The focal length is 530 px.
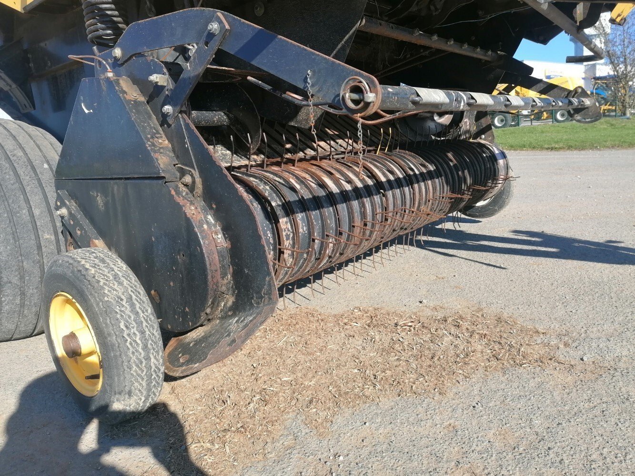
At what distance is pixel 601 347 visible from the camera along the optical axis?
2.80m

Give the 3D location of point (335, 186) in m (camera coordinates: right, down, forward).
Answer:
(0.10, -0.29, 3.01)

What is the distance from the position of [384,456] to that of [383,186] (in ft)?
5.84

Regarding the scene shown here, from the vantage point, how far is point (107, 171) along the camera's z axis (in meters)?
2.27

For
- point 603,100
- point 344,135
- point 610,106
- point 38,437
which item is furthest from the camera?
point 610,106

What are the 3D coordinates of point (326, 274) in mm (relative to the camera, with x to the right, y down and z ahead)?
(65, 281, 4066)

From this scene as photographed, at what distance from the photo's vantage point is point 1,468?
6.72ft

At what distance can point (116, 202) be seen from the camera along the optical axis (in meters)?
2.28

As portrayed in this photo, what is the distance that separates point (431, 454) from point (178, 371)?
3.39 ft

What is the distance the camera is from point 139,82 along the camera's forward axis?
2.21 metres

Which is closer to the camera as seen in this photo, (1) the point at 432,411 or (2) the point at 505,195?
(1) the point at 432,411

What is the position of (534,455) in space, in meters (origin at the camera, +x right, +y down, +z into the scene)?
(0.82, 0.82, 2.01)

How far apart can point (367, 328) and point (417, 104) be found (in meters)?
1.60

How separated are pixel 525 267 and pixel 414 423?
7.59 feet

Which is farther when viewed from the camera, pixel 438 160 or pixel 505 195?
pixel 505 195

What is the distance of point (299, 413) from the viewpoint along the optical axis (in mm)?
2316

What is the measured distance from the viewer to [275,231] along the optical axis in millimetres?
2514

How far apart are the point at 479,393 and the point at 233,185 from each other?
1.45 meters

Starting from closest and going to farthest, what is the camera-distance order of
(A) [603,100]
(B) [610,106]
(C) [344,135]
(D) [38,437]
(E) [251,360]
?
1. (D) [38,437]
2. (E) [251,360]
3. (C) [344,135]
4. (A) [603,100]
5. (B) [610,106]

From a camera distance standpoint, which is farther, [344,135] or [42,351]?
[344,135]

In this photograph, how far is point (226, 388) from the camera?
2502mm

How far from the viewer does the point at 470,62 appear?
13.9 ft

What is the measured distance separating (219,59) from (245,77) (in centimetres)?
22
